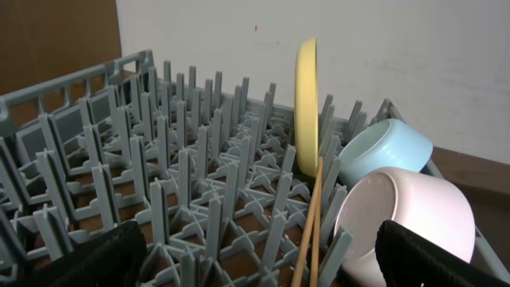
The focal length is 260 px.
The photo places the plate at column 307, row 105 at a depth of 27.8 cm.
Relative to the end effector, the plate at column 307, row 105 falls on the right.
